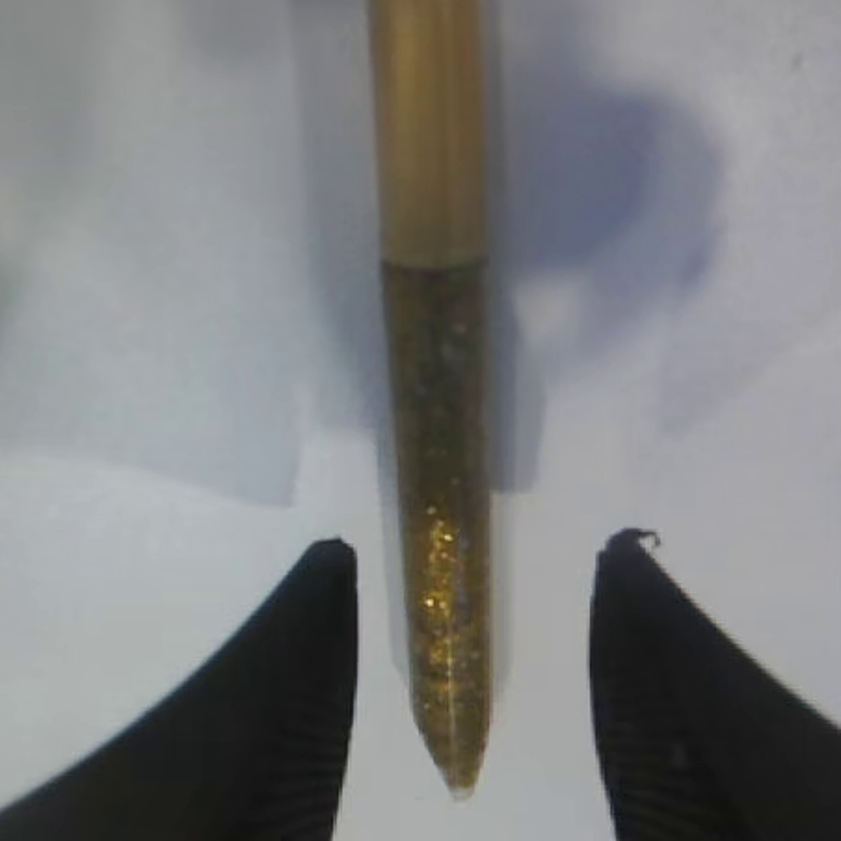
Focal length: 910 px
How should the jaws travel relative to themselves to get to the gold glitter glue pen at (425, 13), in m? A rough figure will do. 0.01 m to the left, 0.07 m up, 0.01 m forward
